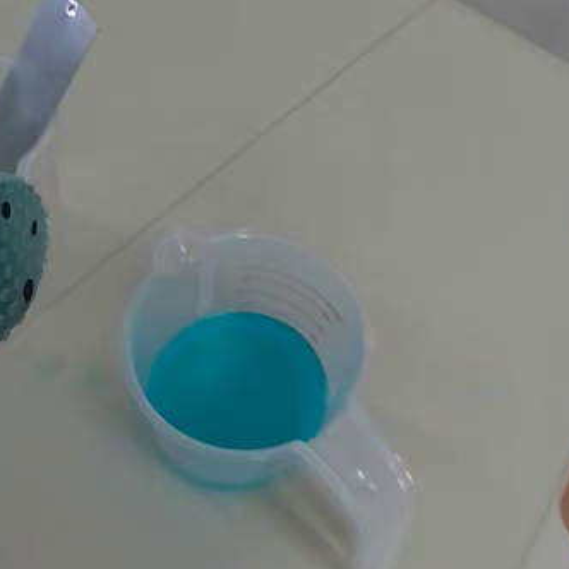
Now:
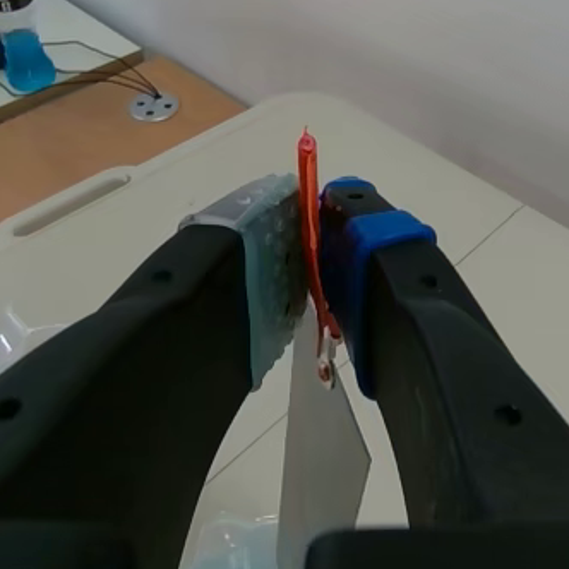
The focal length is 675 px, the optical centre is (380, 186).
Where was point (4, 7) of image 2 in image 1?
out of view
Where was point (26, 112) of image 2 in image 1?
out of view
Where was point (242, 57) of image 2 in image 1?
out of view
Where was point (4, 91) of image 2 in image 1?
out of view
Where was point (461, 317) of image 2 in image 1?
on the gripper
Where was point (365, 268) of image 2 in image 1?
on the gripper
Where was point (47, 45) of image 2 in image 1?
out of view
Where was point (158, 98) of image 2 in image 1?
out of view
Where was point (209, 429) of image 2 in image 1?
on the gripper
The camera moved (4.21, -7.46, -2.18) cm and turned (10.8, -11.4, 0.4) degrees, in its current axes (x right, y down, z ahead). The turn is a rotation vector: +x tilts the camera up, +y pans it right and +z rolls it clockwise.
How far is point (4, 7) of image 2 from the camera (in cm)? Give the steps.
In image 1: out of view, so can't triangulate
Estimated depth ≈ 94.2 cm
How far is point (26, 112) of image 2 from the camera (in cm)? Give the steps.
In image 1: out of view, so can't triangulate
Estimated depth ≈ 100.3 cm
